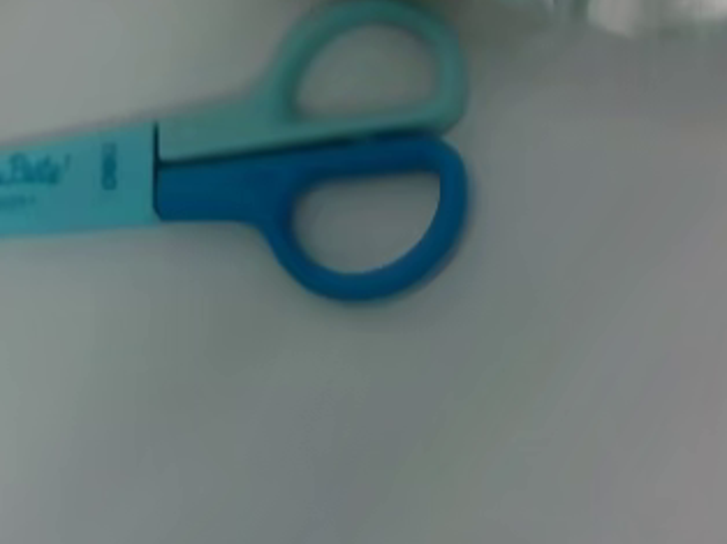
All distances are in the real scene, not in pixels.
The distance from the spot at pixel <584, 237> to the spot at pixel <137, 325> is 3.1 inches.
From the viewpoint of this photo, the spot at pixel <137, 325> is 9.6 inches away.
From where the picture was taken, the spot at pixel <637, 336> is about 8.5 inches away.
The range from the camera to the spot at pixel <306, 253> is 9.2 inches.
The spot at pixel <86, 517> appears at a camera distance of 9.4 inches.
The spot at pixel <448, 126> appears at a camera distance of 9.1 inches.
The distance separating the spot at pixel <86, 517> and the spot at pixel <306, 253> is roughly 2.4 inches.
